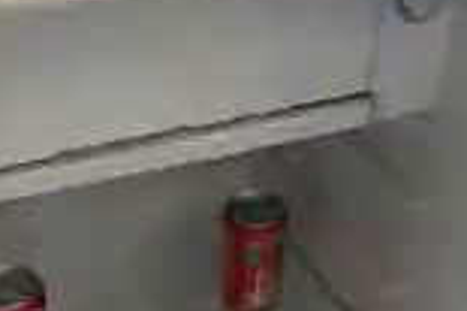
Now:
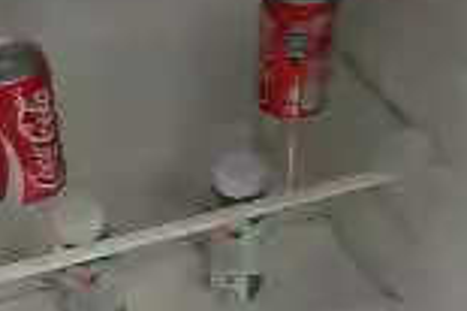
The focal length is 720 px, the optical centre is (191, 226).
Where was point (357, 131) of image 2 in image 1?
out of view
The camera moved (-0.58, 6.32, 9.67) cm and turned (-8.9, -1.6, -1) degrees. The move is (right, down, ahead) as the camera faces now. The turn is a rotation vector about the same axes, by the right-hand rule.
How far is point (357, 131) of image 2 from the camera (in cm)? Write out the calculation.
Match in image 1: out of view, so can't triangulate
Estimated depth ≈ 62.0 cm
